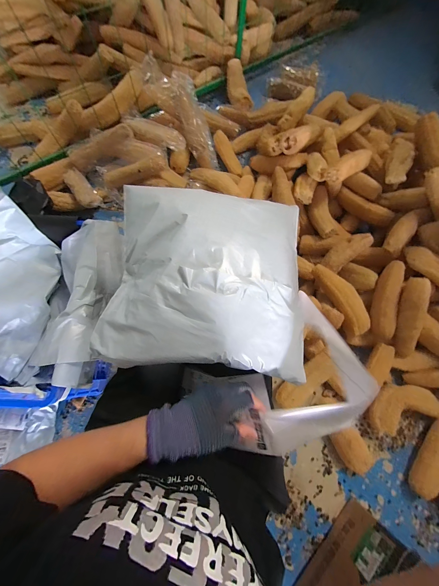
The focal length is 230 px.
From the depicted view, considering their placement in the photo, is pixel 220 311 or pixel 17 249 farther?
pixel 17 249

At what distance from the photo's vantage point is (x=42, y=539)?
0.282 m

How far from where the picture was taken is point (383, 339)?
741mm

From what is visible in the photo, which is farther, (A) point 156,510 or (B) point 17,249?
(B) point 17,249

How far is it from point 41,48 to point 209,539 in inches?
72.99

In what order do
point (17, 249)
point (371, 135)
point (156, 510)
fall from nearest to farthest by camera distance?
1. point (156, 510)
2. point (17, 249)
3. point (371, 135)

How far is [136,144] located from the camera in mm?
937

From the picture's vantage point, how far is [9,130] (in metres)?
1.054

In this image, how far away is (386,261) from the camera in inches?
29.82

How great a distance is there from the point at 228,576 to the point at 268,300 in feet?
0.877

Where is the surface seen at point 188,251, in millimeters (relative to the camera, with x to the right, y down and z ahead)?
(-42, -56, 309)

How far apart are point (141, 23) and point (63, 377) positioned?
158.9cm

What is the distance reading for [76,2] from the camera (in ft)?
3.315

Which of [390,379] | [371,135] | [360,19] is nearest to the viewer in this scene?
[390,379]

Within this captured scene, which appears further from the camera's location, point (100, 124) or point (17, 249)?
point (100, 124)

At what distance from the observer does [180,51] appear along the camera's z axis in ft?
3.712

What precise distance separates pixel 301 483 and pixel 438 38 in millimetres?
2406

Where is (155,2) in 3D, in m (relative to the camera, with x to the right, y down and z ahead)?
(-0.267, -1.217, 0.955)

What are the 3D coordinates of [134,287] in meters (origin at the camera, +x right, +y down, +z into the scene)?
(-0.128, -0.009, 0.345)

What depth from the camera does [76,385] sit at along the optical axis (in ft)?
1.853

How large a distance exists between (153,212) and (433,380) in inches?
38.48

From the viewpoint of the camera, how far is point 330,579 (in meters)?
0.558

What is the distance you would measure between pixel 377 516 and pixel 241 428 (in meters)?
0.747
